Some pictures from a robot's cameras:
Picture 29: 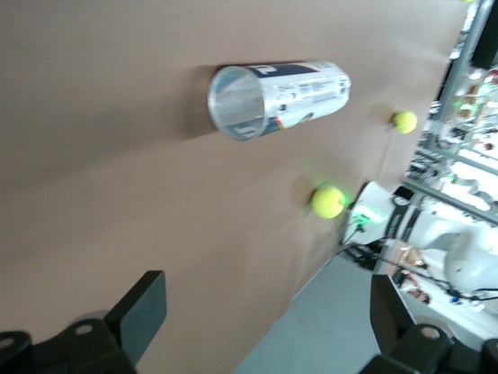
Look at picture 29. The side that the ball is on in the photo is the right.
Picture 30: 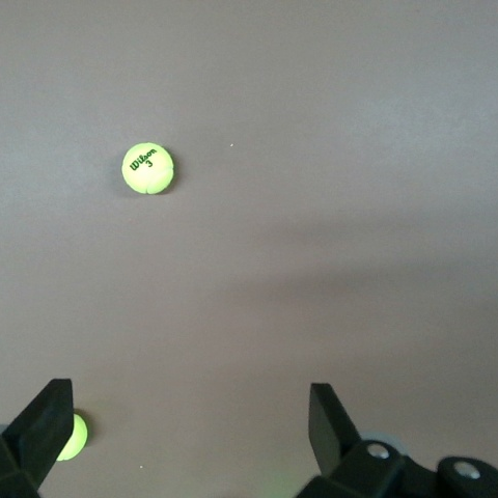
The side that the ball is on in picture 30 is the left.
